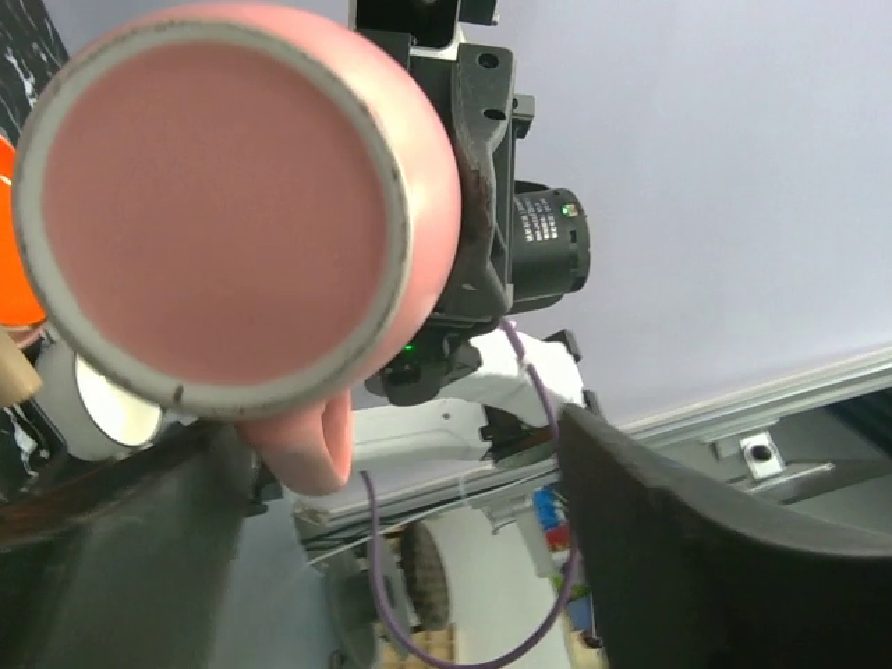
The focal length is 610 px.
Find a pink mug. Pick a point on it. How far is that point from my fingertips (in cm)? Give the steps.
Where the fingertips would meet: pixel (403, 412), depth ≈ 14.9 cm
Pink mug: pixel (237, 187), depth ≈ 8.2 cm
Ahead = object depth − fingertip depth = 8.2 − 14.9 = -6.7 cm
Right of the fingertips ≈ -2.1 cm
Down from the fingertips ≈ -3.9 cm
Straight-line distance = √(ahead² + right² + down²) = √((-6.7)² + (-2.1)² + (-3.9)²) = 8.0 cm
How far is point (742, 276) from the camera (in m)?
0.762
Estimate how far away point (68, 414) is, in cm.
46.4
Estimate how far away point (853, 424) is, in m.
3.270
